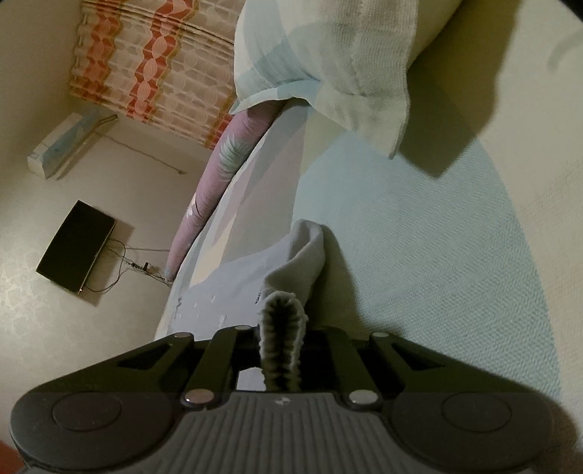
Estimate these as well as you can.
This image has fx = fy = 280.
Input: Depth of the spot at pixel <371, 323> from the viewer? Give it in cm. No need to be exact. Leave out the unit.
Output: 11
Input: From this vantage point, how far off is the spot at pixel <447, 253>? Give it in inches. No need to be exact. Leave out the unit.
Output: 4
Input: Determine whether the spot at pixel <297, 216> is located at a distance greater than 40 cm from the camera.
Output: no
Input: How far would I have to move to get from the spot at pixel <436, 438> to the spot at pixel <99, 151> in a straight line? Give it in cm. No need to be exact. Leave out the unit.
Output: 317
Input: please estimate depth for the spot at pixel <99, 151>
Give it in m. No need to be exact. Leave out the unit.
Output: 2.29
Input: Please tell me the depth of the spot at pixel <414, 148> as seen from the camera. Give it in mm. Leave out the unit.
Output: 134
